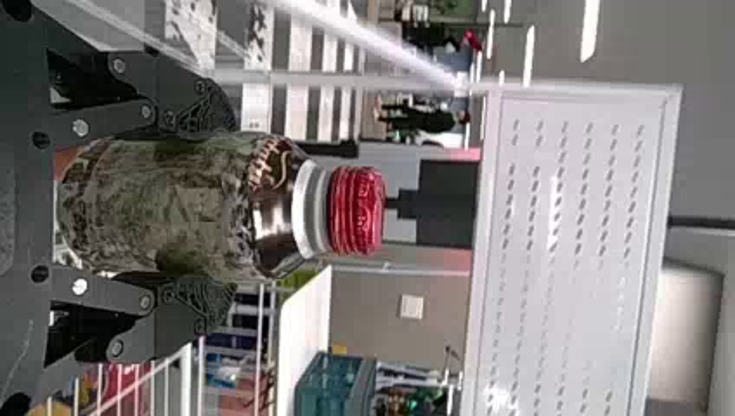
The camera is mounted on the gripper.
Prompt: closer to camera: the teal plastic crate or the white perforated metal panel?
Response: the white perforated metal panel

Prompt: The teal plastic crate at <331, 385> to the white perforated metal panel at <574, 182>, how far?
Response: 1215mm

